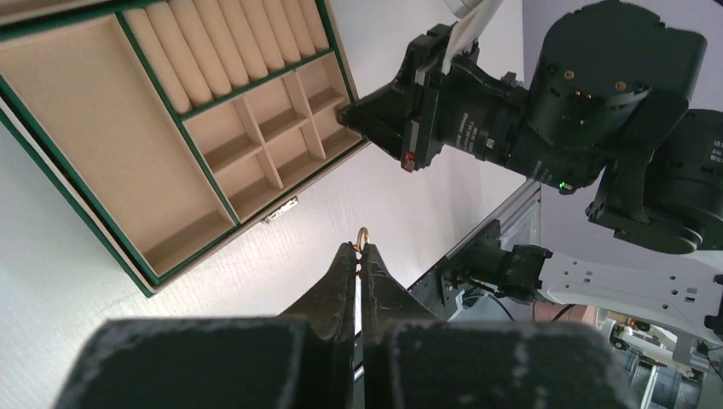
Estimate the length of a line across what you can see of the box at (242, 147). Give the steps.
Physical size ≈ 24.0 cm
Endpoints: (24, 147), (361, 147)
Size in pixels = 361 − 24 = 337 px
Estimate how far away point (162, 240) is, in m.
0.252
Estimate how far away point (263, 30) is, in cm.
26.7
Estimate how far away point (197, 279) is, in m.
0.320
